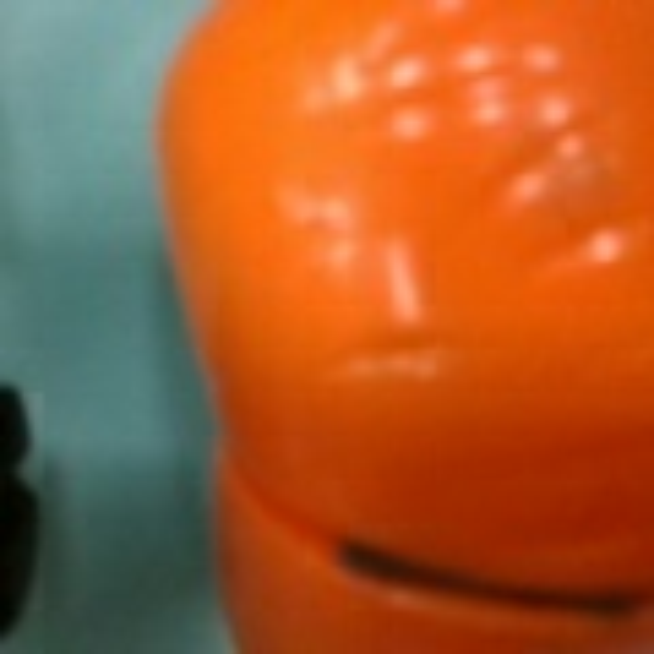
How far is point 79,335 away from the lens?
0.077 m

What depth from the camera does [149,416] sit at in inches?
3.16

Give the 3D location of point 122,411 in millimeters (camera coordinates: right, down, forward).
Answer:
(-22, 6, 80)

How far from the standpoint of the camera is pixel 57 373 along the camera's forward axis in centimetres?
7.8

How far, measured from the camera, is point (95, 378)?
7.8 centimetres

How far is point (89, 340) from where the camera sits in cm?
7.7

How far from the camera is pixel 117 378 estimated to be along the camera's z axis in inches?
3.09

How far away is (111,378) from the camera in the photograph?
79 mm

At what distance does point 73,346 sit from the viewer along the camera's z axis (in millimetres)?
77

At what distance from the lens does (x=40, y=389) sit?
79 millimetres

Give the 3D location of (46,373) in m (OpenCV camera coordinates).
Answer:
(-0.029, 0.002, 0.078)
